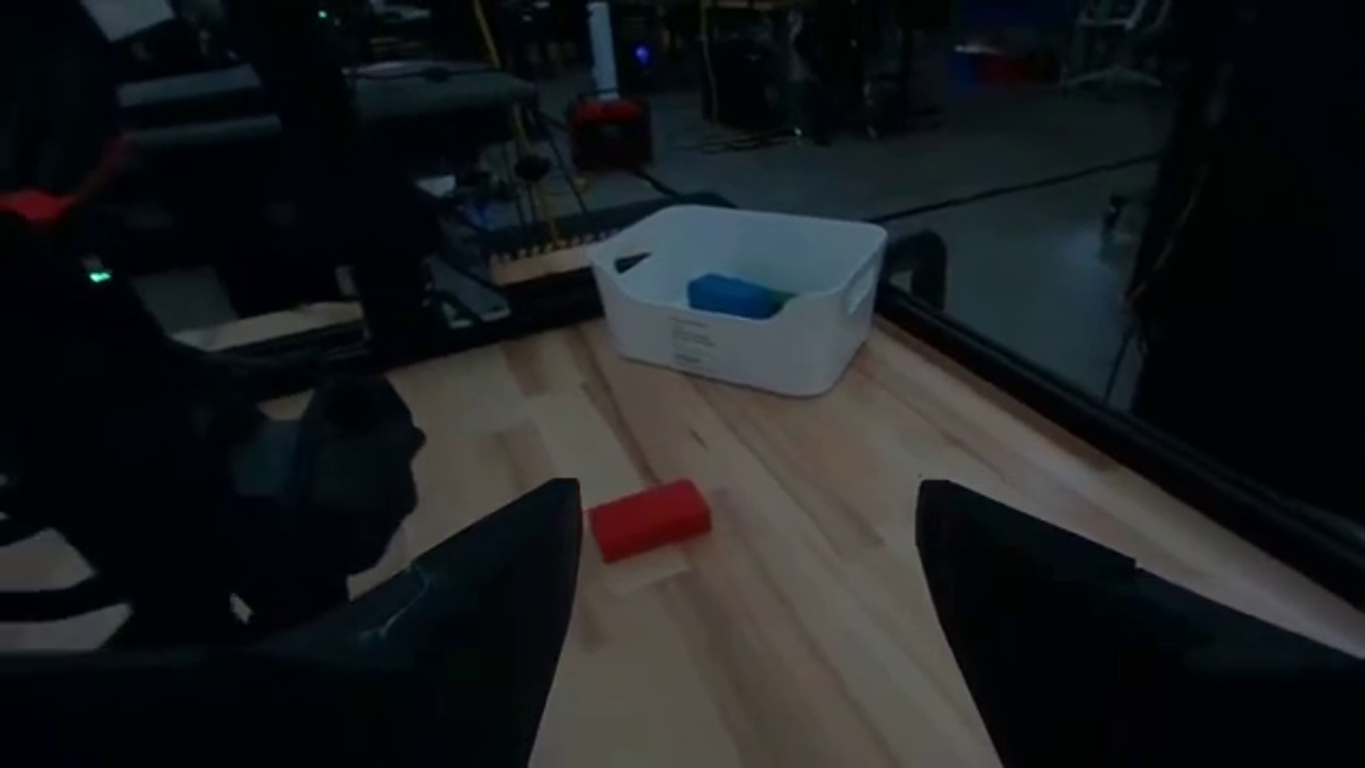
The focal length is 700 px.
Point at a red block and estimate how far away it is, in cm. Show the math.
Location: (662, 515)
Edges: (596, 536), (703, 502)
Size in the image = sqrt((703 - 596)**2 + (536 - 502)**2) = 112 px
Physical size ~ 5.9 cm
Depth = focal length * physical size / size in the image = 700 * 5.9 / 112 = 36.9 cm
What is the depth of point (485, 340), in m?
0.577
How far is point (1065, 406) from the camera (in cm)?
42.6
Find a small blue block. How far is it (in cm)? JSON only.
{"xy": [721, 295], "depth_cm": 54.7}
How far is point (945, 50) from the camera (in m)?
4.609
